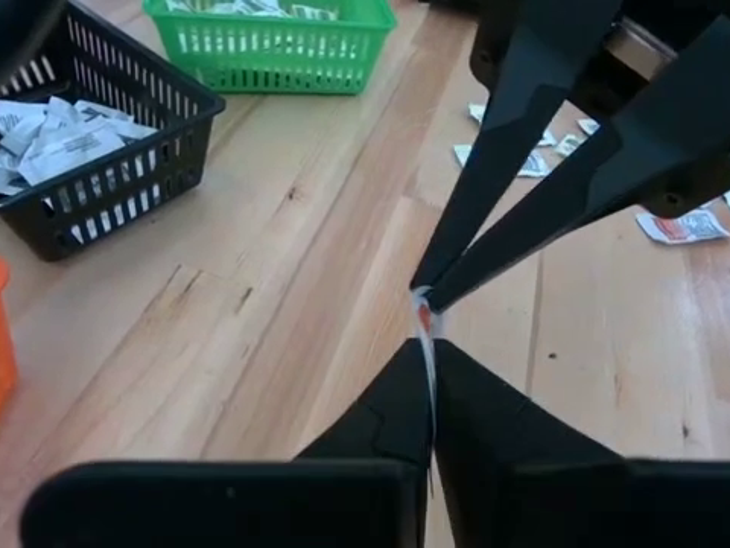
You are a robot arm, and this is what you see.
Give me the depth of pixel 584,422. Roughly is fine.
22 centimeters

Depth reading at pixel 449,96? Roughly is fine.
38 centimeters

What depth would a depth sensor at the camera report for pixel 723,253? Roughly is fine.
31 centimeters

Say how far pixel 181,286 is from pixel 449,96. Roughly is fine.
26 centimeters

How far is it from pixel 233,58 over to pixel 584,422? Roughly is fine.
29 centimeters

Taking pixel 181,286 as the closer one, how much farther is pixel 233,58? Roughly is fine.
8 centimeters

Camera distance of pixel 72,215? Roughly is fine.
22 centimeters

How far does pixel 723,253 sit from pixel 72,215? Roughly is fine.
37 centimeters

